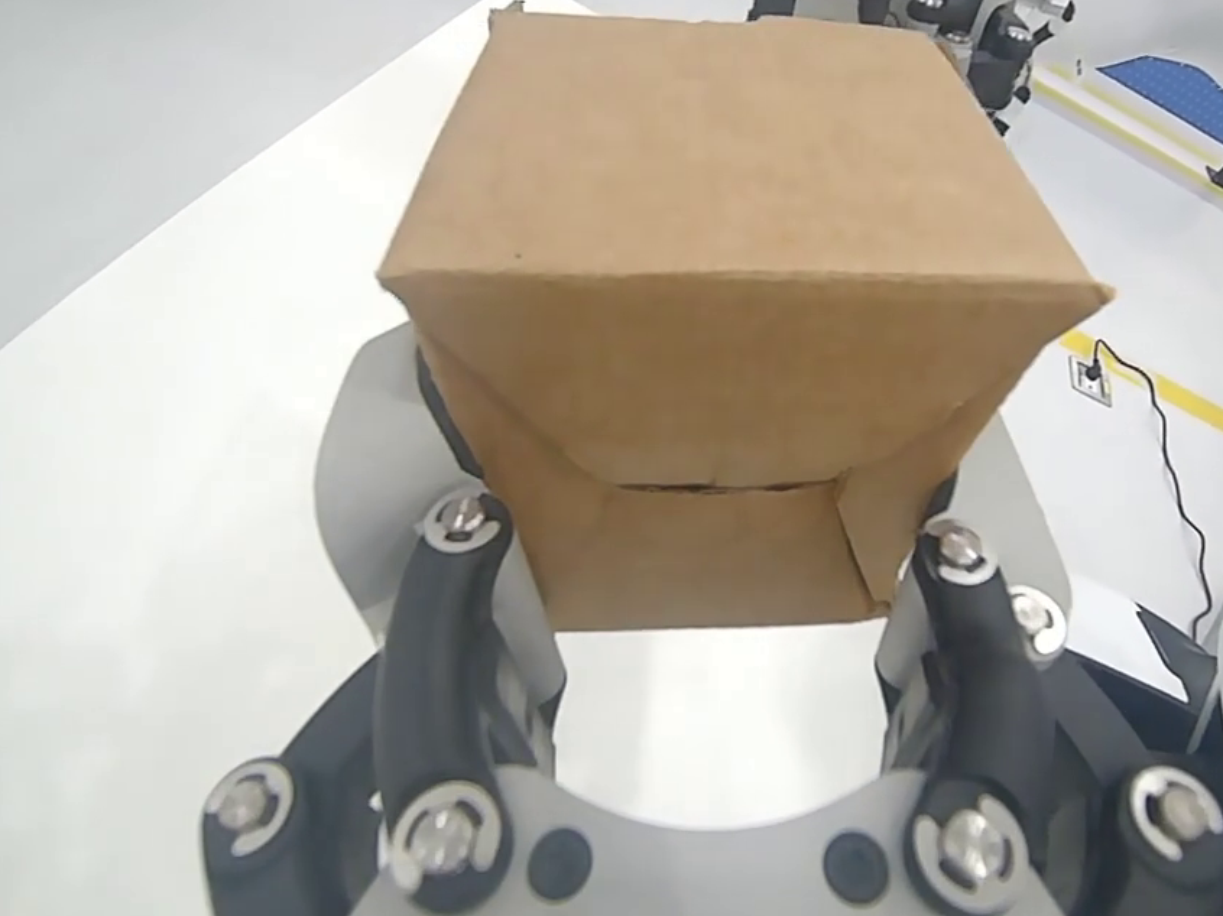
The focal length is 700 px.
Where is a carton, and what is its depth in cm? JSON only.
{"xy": [724, 237], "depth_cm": 6.7}
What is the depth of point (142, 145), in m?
1.14
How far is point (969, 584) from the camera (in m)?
0.09
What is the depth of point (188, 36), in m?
1.33
